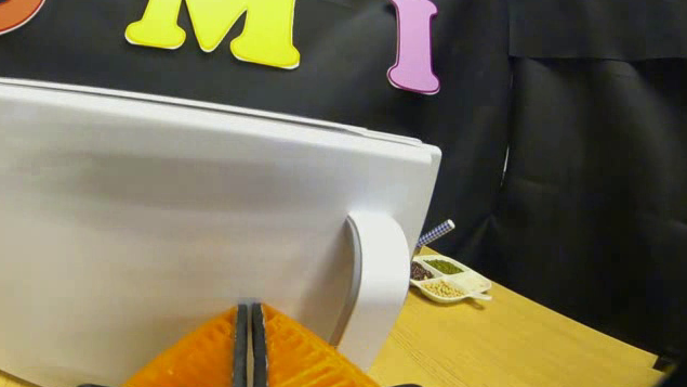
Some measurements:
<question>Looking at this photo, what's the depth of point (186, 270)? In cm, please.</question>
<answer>~12.8 centimetres</answer>
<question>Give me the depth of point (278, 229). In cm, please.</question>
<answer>~14.1 centimetres</answer>
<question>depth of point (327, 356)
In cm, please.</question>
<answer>~10.7 centimetres</answer>
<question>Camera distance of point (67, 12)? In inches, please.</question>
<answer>~14.5 inches</answer>
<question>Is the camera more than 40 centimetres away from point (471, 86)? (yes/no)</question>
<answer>yes</answer>
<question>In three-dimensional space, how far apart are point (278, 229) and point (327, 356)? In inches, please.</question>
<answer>~2.5 inches</answer>
